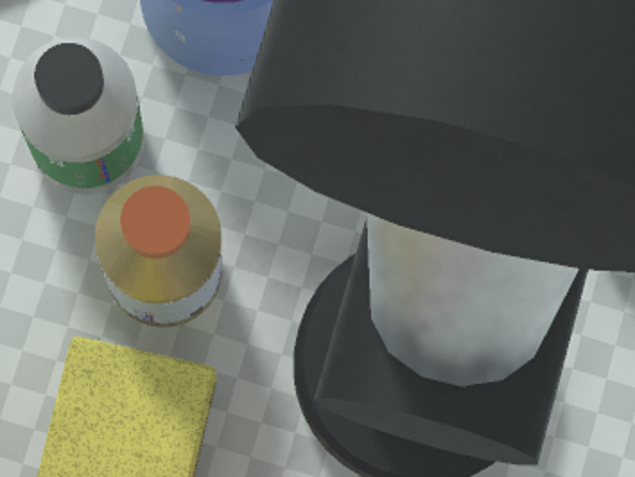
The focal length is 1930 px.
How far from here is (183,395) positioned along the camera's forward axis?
0.908 m

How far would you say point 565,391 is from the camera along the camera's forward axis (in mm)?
959

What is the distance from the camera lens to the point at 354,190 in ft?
1.271

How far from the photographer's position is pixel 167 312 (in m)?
0.907
